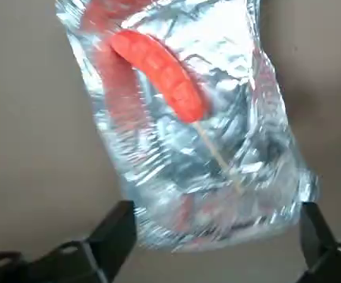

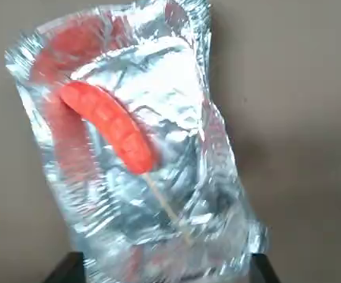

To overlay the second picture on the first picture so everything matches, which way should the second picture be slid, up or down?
up
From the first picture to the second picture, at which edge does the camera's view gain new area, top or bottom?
top
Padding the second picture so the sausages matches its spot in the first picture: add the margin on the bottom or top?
bottom
